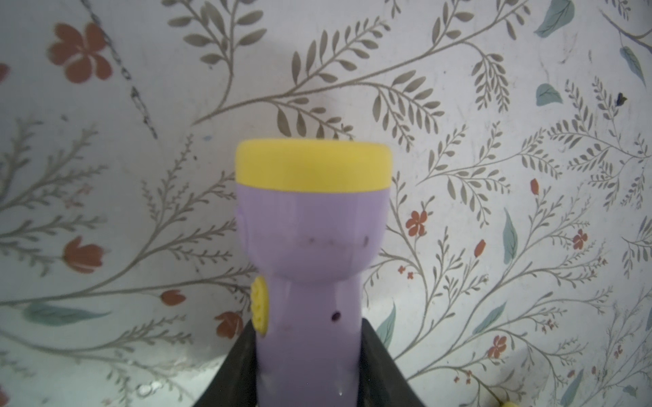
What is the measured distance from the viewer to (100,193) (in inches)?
2.97

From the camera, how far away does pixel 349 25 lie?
90 millimetres

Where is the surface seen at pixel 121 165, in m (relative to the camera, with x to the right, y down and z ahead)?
(-0.063, -0.011, 0.076)

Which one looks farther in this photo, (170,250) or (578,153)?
(578,153)

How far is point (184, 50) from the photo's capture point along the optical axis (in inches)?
3.02

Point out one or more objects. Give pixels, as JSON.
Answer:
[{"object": "purple flashlight", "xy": [310, 225]}]

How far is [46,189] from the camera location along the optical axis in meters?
0.072

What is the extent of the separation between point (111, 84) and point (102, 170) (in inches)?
1.02

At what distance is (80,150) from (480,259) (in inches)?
7.09

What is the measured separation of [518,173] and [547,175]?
0.076 ft

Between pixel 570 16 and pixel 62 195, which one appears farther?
pixel 570 16

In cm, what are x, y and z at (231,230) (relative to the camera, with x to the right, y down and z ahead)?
(-3.0, 1.1, 8.8)

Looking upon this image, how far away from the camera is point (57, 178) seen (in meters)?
0.072

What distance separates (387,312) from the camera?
112 millimetres

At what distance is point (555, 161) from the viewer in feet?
0.430

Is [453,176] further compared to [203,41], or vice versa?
[453,176]

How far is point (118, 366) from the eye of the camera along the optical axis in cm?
8.3
